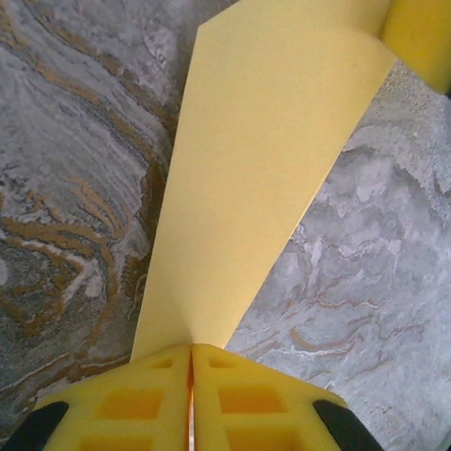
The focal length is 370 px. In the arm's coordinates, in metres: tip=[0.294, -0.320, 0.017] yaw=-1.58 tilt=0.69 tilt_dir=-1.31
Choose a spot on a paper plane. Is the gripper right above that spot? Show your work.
Paper plane: at (254, 169)
Going straight down, the gripper lands at: (185, 362)
Offset right in the image ≈ 0.018 m
Offset up in the image ≈ 0.047 m
Image right, in the arm's axes = (cos(yaw), sin(yaw)) = (cos(-1.58), sin(-1.58)) = (-0.009, -1.000)
Image up, in the arm's axes = (-sin(yaw), cos(yaw)) = (1.000, -0.009)
Move = offset right × image right + offset up × image up = 0.018 × (-0.009, -1.000) + 0.047 × (1.000, -0.009) = (0.047, -0.018) m
Target = tip + move = (0.294, -0.320) + (0.047, -0.018) = (0.341, -0.338) m
Length of the move = √(0.047² + (-0.018)²) = 0.050 m
Lined up (within 0.02 m)? 0.050 ≥ 0.02, so no
